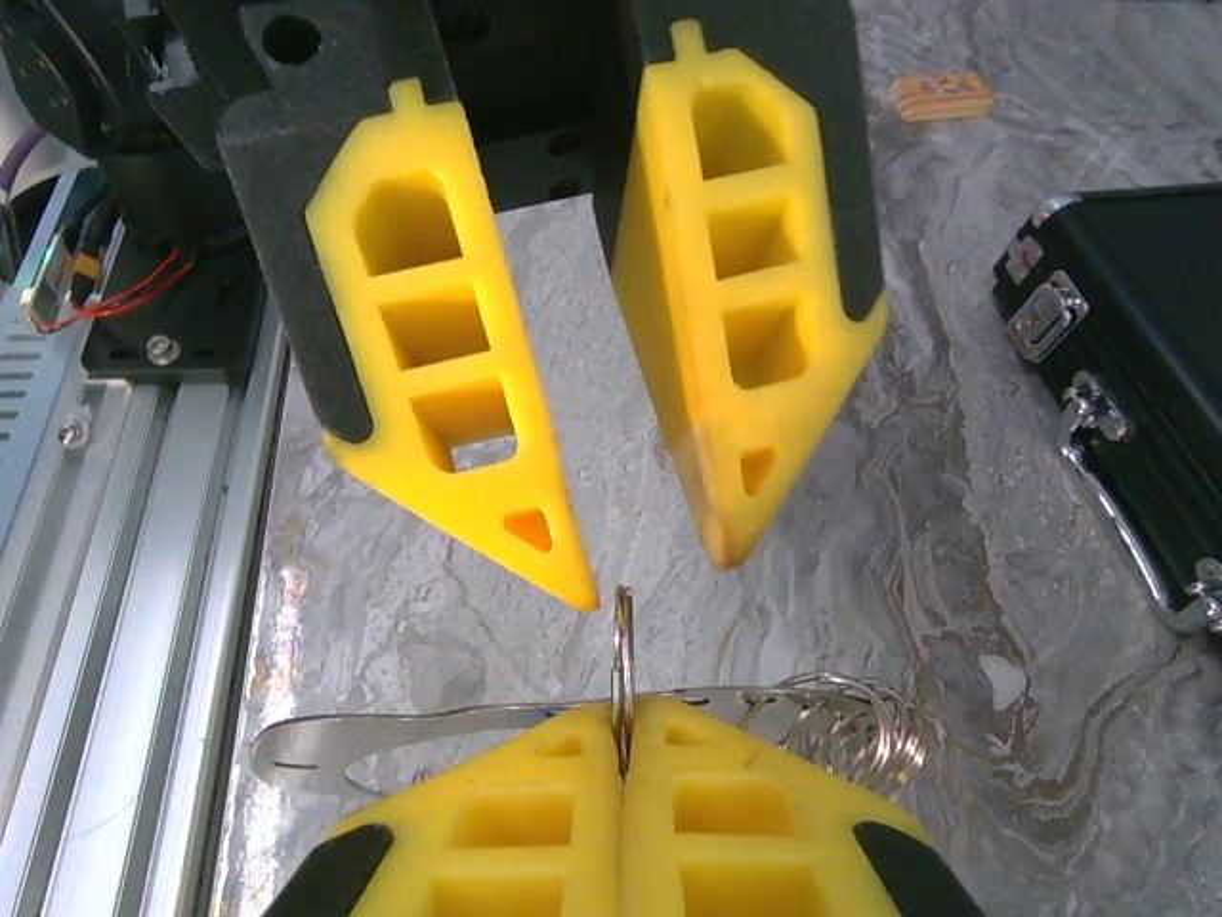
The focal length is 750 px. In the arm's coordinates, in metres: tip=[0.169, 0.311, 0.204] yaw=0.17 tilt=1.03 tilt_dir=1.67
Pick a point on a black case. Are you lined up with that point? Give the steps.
Black case: at (1110, 277)
Going straight down, the gripper lands at: (555, 870)
Offset right in the image ≈ 0.235 m
Offset up in the image ≈ 0.222 m
Image right, in the arm's axes = (cos(yaw), sin(yaw)) = (cos(0.17), sin(0.17)) = (0.986, 0.169)
Image up, in the arm's axes = (-sin(yaw), cos(yaw)) = (-0.169, 0.986)
Move = offset right · image right + offset up · image up = 0.235 · (0.986, 0.169) + 0.222 · (-0.169, 0.986) = (0.194, 0.259) m
Goal = tip + move = (0.169, 0.311) + (0.194, 0.259) = (0.363, 0.570) m
Distance to move = √(0.194² + 0.259²) = 0.324 m
Lined up (within 0.02 m)? 0.324 ≥ 0.02, so no
